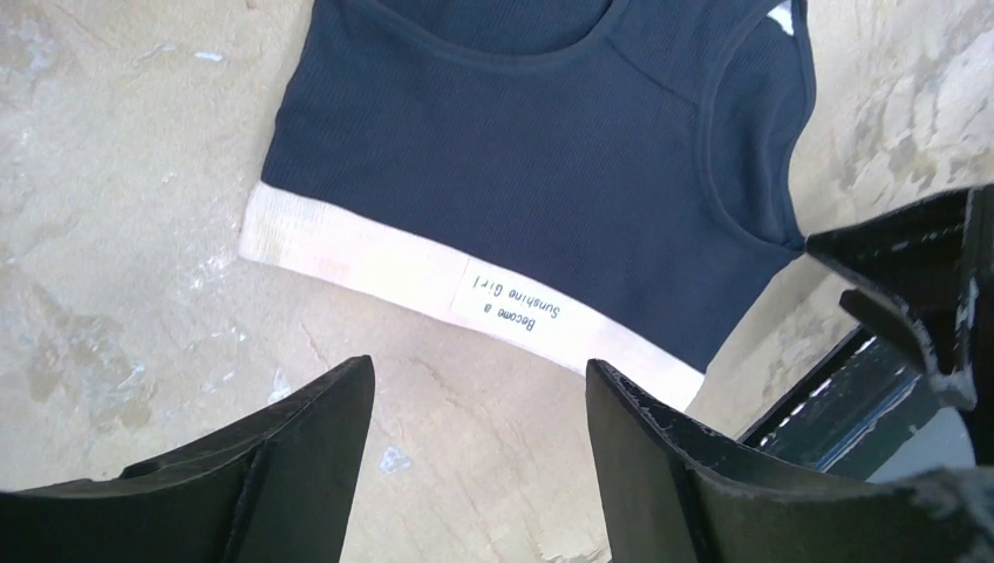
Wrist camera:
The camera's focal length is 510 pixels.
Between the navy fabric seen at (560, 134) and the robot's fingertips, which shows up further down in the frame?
the robot's fingertips
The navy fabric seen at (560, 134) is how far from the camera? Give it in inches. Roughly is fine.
10
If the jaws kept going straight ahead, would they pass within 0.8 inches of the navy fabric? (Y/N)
N
